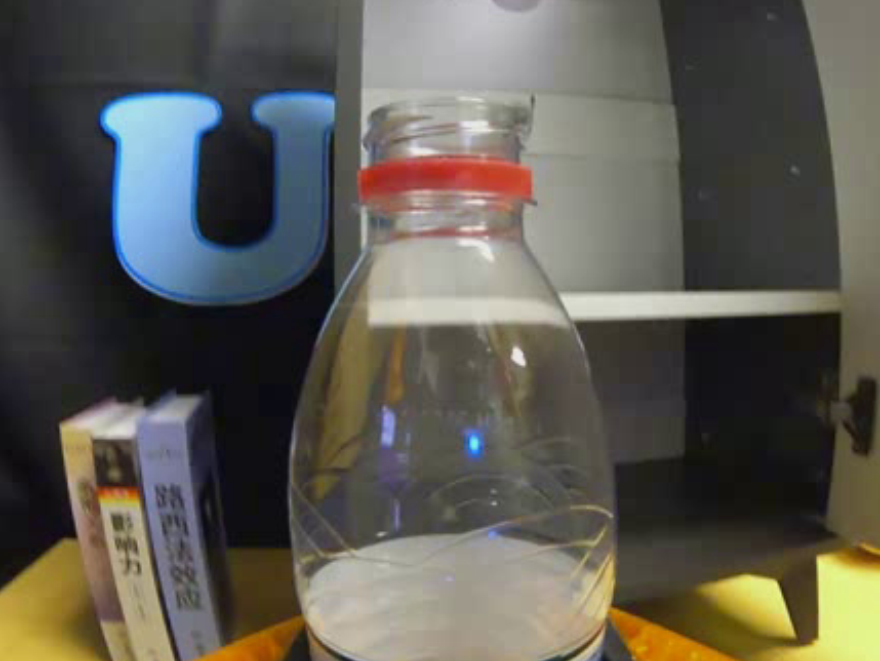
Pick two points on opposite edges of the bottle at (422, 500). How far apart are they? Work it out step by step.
Actual size: about 5.5 cm
Endpoints: (290, 500), (614, 500)
Size in pixels = 614 - 290 = 324 px
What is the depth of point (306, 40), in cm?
78.9
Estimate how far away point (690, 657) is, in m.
0.106
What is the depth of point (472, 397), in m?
0.099
